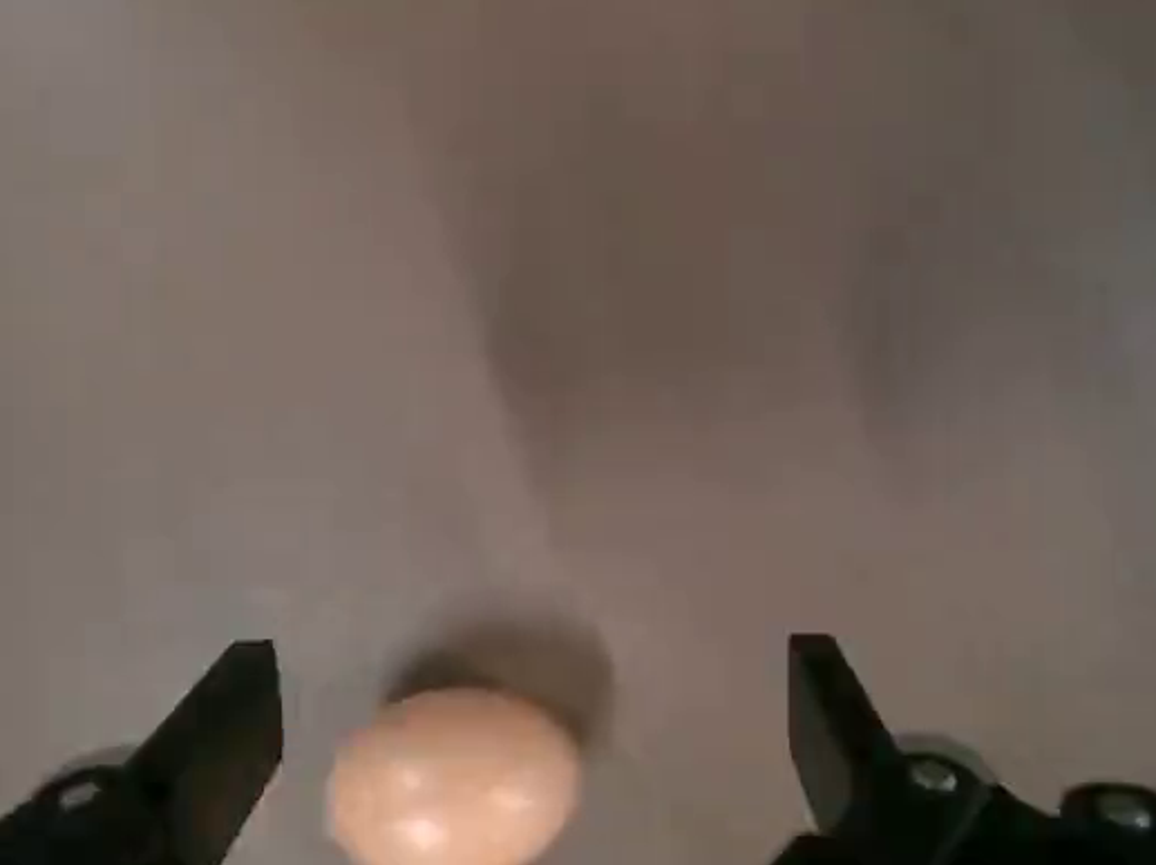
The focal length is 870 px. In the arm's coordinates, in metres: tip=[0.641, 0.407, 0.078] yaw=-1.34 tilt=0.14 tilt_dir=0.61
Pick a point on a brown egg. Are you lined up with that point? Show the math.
Brown egg: pixel (463, 776)
Spot straight below the gripper: (569, 553)
Error right in the picture ≈ -0.021 m
Error up in the picture ≈ -0.041 m
Picture right, in the arm's axes = (cos(yaw), sin(yaw)) = (cos(-1.34), sin(-1.34)) = (0.229, -0.973)
Picture up, in the arm's axes = (-sin(yaw), cos(yaw)) = (0.973, 0.229)
Move = error right * picture right + error up * picture up = -0.021 * (0.229, -0.973) + (-0.041) * (0.973, 0.229) = (-0.045, 0.011) m
Goal = tip + move = (0.641, 0.407) + (-0.045, 0.011) = (0.596, 0.418) m
Length of the move = sqrt((-0.045)^2 + 0.011^2) = 0.046 m
Lined up (within 0.02 m)? 0.046 >= 0.02, so no
